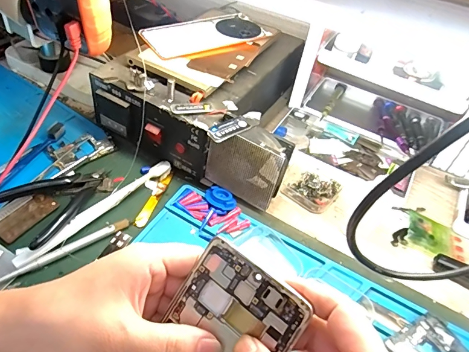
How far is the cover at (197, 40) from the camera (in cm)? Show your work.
Opposite edges: (147, 46), (262, 27)
True span across the line of sight ≈ 14.9 cm
Span in pixels = √((262 - 147)² + (46 - 27)²) = 117 px
Focal length ≈ 360 px
Distance = focal length · true span / span in pixels = 360 · 14.9 / 117 = 45.8 cm
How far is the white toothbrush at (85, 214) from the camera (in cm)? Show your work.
Opposite edges: (12, 263), (170, 165)
True span across the line of sight ≈ 19.3 cm
Span in pixels = √((170 - 12)² + (263 - 165)²) = 186 px
Distance = focal length · true span / span in pixels = 360 · 19.3 / 186 = 37.4 cm
